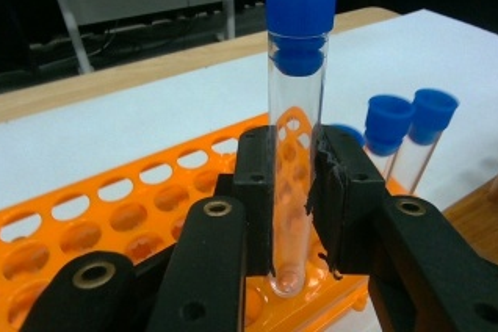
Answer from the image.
Estimate the physical length of the blue cap near (389,108) from the picture. Answer in mm.

23 millimeters.

how wide the blue cap near (389,108) is? Answer in mm.

15 millimeters.

Which is closest to the camera between the blue cap near (389,108) and the orange rack near (116,212)?

The blue cap.

